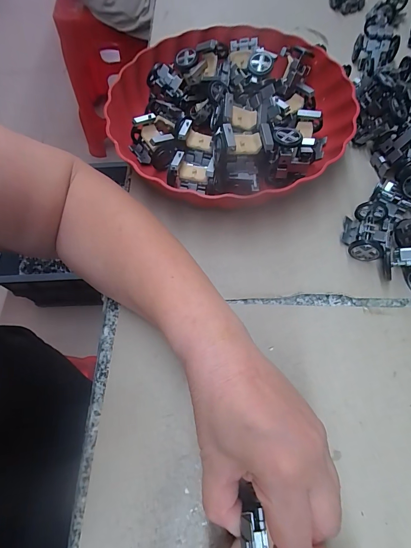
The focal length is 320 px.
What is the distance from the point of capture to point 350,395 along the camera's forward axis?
24.4 cm

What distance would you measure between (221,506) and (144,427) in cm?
8.4

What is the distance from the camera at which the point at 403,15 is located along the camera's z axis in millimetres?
437

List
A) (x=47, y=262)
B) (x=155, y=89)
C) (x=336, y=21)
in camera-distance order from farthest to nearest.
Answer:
(x=47, y=262) > (x=336, y=21) > (x=155, y=89)

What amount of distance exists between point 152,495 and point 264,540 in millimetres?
84

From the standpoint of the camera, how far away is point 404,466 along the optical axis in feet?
0.73

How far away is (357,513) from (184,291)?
0.19 m

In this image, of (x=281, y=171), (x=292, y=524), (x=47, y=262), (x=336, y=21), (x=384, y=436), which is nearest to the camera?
(x=292, y=524)

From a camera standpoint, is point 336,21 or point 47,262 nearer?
point 336,21

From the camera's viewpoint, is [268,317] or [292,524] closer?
[292,524]

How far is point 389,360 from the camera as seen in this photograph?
9.98 inches

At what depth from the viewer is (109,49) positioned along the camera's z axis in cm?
120.6

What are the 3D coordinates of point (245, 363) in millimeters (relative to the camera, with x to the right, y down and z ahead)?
(24, 52, 185)

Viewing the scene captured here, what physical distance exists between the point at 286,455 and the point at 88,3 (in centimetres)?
146.1

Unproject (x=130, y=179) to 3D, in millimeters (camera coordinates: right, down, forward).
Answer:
(-83, -104, 348)

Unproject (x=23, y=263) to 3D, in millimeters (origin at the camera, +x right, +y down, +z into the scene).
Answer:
(-580, -35, 1002)

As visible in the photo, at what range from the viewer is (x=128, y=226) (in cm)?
23.6

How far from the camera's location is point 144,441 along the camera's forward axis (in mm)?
236

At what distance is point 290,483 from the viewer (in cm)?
14.4

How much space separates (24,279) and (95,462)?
2.605ft

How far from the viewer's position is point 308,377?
25.2 centimetres

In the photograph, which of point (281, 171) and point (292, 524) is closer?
point (292, 524)

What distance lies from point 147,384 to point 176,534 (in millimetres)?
99
